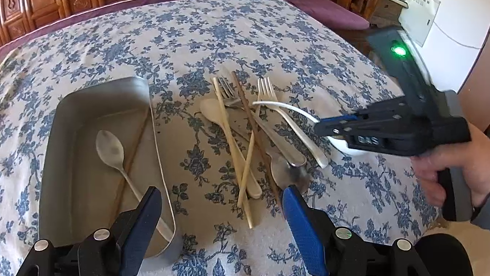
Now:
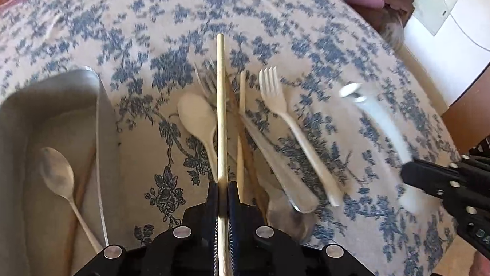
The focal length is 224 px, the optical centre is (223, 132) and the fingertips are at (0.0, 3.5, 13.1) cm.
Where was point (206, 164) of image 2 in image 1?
[224, 142]
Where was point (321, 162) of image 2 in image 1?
[309, 139]
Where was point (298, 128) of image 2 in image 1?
[289, 118]
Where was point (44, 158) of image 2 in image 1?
[100, 138]
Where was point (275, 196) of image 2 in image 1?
[277, 159]
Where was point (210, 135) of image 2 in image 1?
[226, 123]
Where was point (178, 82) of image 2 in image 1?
[199, 92]
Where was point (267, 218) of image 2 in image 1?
[271, 174]
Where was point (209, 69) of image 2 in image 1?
[221, 83]
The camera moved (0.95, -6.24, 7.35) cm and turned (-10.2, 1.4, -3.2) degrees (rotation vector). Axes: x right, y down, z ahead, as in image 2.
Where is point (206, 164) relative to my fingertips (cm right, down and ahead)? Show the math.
In image 1: (224, 142)
Lens distortion: small
Corrected for the turn = (224, 142) rotated by (10.2, -1.4, 3.2) degrees = (219, 102)
Shift in y = 102 - 164 = -62 px
Pixels from centre = 102 - 132 = -30 px
Depth = (focal length · move down - pixels from centre · move ahead) / shift = (224 · (-6.24) - (-30) · 7.35) / (-62) = (-1397.76 - (-220.5)) / (-62) = -1177.26 / (-62) = 19.0 cm
Right of the camera = (x - centre x) · depth / focal length = (206 - 223) · 19.0 / 224 = -1.4 cm
Down from the camera = (y - centre y) · depth / focal length = (164 - 132) · 19.0 / 224 = 2.7 cm
From the fingertips = (right, down, depth) - fingertips = (-1.4, 2.7, 19.0) - (0.0, 3.5, 13.1) = (-1.4, -0.8, 5.9) cm
Is that point where the fingertips would close? no
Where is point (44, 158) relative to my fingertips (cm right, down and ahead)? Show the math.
In image 1: (100, 138)
Lens distortion: too large to triangulate
Estimated depth ≈ 14.3 cm
Right of the camera ≈ -14.9 cm
Down from the camera ≈ 2.1 cm
From the fingertips = (right, down, depth) - fingertips = (-14.9, 2.1, 14.3) - (0.0, 3.5, 13.1) = (-14.9, -1.4, 1.2) cm
Is that point where the fingertips would close? no
